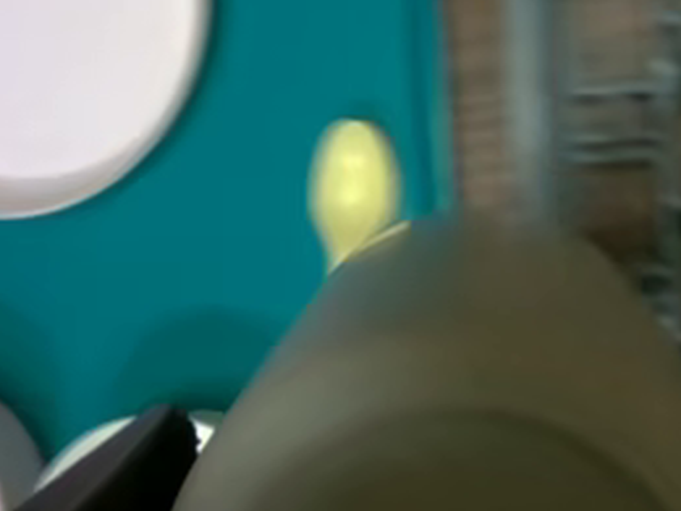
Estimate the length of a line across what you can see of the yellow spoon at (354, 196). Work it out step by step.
Physical size ≈ 3.7 cm
Edges: (310, 196), (399, 196)
Size in the image = 399 - 310 = 89 px
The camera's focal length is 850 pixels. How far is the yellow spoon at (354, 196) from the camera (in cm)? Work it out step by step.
Distance = focal length · physical size / size in the image = 850 · 3.7 / 89 = 35.3 cm
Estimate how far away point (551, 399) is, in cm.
7.0
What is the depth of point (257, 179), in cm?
37.1
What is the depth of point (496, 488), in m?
0.07
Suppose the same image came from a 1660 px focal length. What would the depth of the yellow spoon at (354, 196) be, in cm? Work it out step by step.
Distance = focal length · physical size / size in the image = 1660 · 3.7 / 89 = 69.0 cm
